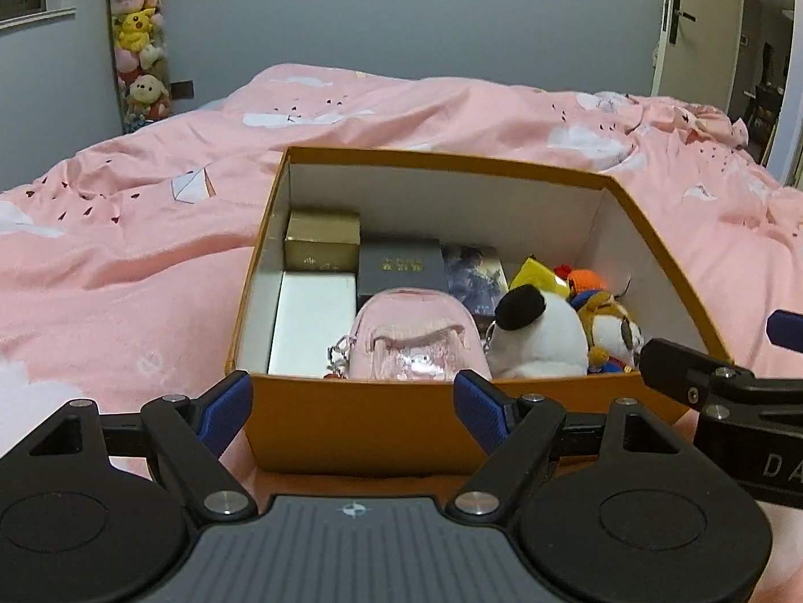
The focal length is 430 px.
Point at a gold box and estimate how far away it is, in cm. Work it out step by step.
Pixel: (323, 240)
Edges: (321, 272), (322, 212)
Size in the image = √((322 - 321)² + (272 - 212)²) = 60 px
Real size ≈ 5.1 cm
Distance = focal length · real size / size in the image = 430 · 5.1 / 60 = 36.5 cm
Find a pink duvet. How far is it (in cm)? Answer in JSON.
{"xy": [66, 249], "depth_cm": 29.1}
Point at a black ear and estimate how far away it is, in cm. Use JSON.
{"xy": [520, 308], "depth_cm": 25.4}
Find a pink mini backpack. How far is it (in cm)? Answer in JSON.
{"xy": [417, 346], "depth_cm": 26.3}
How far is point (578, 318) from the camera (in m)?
0.270
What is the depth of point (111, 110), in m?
1.708
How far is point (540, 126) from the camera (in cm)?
63.5
